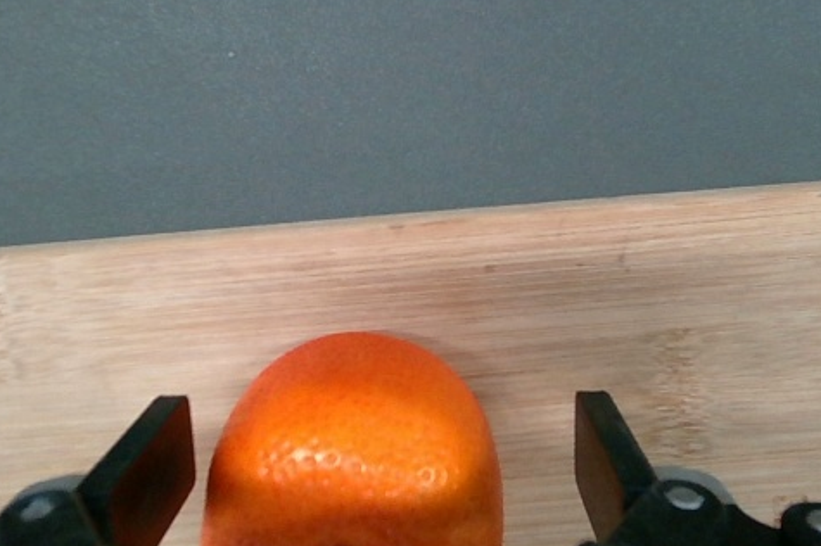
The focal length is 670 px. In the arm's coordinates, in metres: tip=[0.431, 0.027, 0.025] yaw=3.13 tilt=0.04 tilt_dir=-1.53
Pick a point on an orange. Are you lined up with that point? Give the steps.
Orange: pixel (356, 470)
Going straight down, the gripper lands at: (386, 438)
Offset right in the image ≈ -0.004 m
Offset up in the image ≈ 0.007 m, ignoring height (the point only appears below the landing spot because of the viewpoint)
Image right, in the arm's axes = (cos(yaw), sin(yaw)) = (cos(3.13), sin(3.13)) = (-1.000, 0.012)
Image up, in the arm's axes = (-sin(yaw), cos(yaw)) = (-0.012, -1.000)
Move = offset right × image right + offset up × image up = -0.004 × (-1.000, 0.012) + 0.007 × (-0.012, -1.000) = (0.004, -0.007) m
New position = tip + move = (0.431, 0.027) + (0.004, -0.007) = (0.435, 0.020) m
Distance to move = √(0.004² + (-0.007)²) = 0.008 m
Lined up (within 0.02 m)? 0.008 < 0.02, so yes
